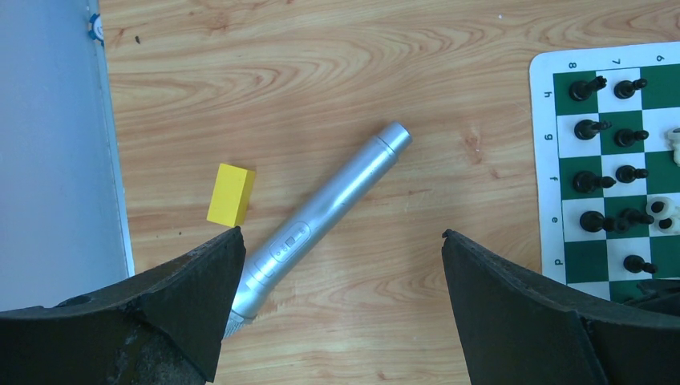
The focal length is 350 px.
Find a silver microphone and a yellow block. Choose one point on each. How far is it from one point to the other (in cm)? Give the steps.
Silver microphone: pixel (305, 228), depth: about 28.1 cm
Yellow block: pixel (232, 190), depth: about 29.0 cm
Difference across the image: about 6.9 cm
Depth difference = 29.0 - 28.1 = 0.9 cm
Total distance = sqrt(difference across the image^2 + depth difference^2) = sqrt(6.9^2 + 0.9^2) = 7.0 cm
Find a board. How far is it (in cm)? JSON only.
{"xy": [581, 254], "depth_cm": 30.3}
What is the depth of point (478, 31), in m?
0.304
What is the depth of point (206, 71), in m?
0.314
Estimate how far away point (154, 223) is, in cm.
31.9
